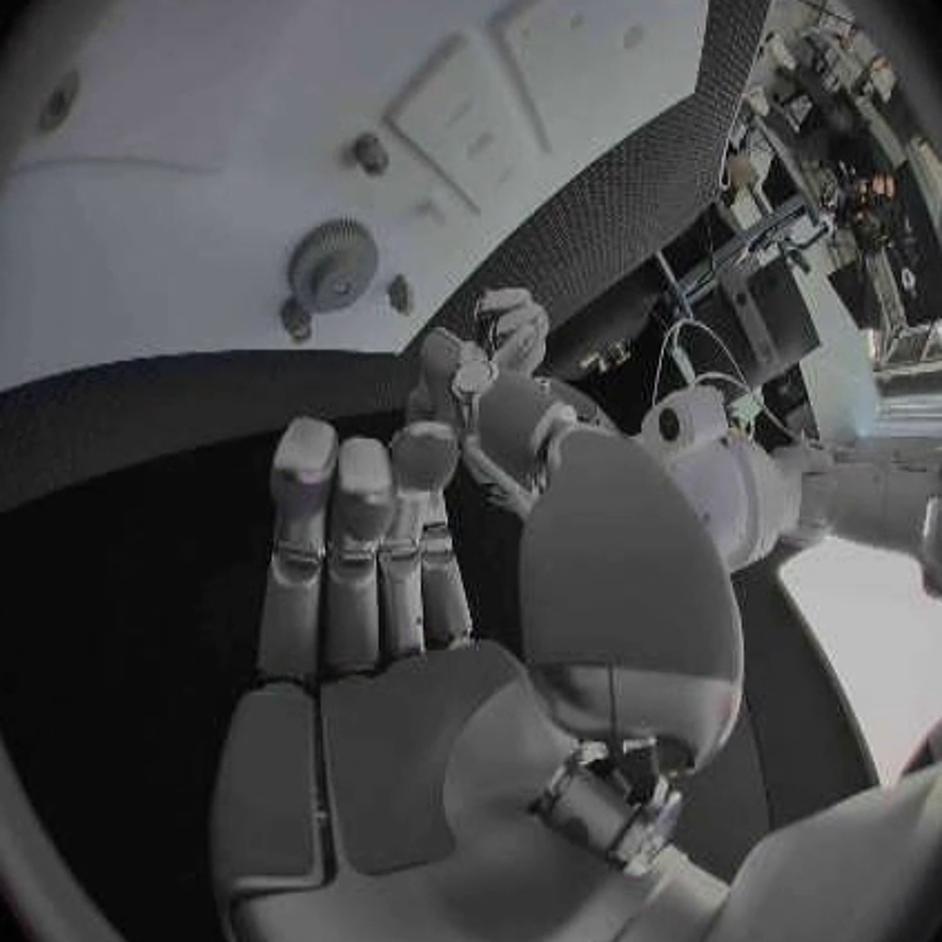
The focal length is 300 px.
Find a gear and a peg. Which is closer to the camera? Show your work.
Gear: at (337, 268), depth ≈ 15.7 cm
Peg: at (366, 152), depth ≈ 11.0 cm
Comparison: 11.0 < 15.7
Closer to the camera: peg
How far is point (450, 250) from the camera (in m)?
0.231
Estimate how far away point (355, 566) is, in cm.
8.9
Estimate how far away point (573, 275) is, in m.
0.415
